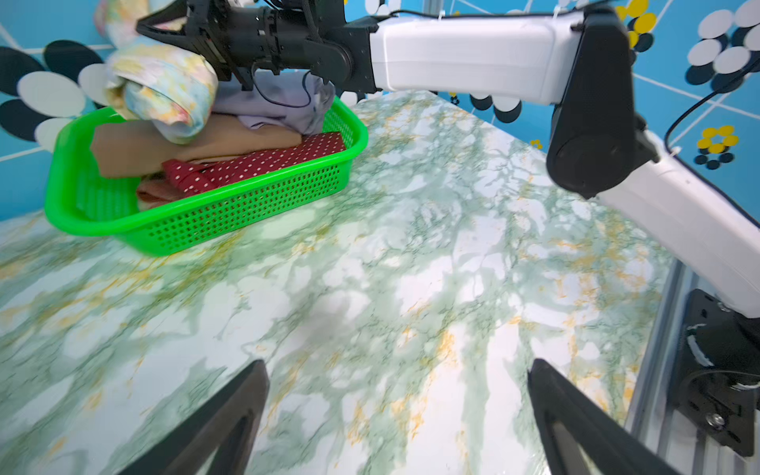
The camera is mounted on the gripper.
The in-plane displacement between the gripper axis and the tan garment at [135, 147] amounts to 320mm left and 17mm up.
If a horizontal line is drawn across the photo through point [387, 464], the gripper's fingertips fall above it.
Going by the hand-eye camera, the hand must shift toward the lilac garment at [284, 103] up.
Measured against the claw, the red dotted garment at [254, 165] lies left.
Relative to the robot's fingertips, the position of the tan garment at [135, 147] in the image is higher.
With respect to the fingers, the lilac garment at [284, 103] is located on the left.
